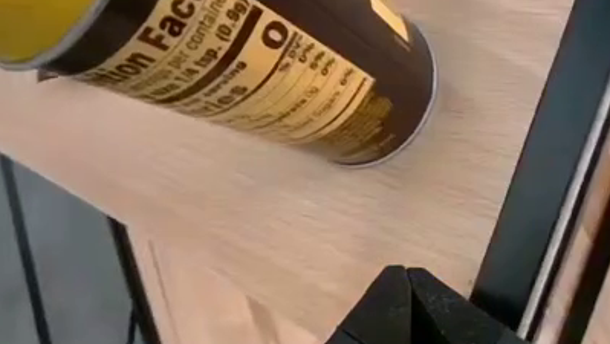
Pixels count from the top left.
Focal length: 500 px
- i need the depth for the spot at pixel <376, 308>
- It's 80 mm away.
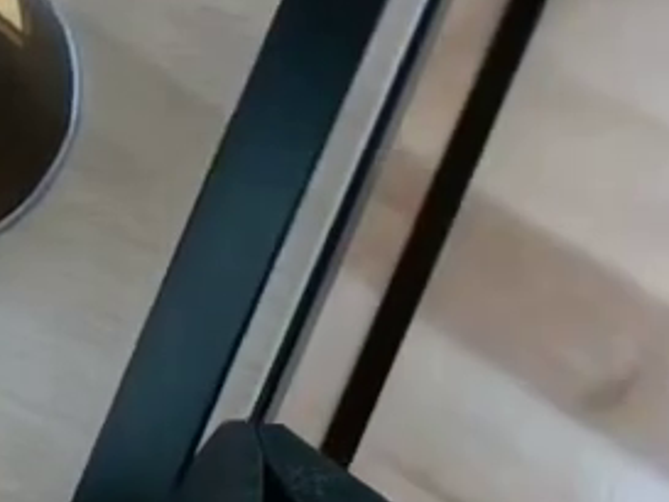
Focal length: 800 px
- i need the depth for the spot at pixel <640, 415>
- It's 248 mm away.
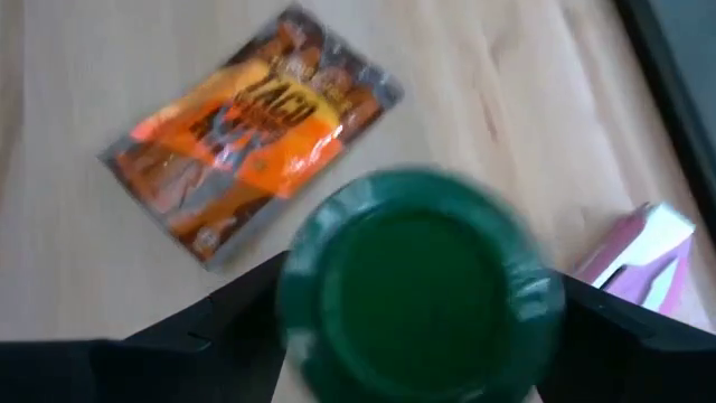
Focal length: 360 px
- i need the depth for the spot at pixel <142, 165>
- It's 156 mm away.
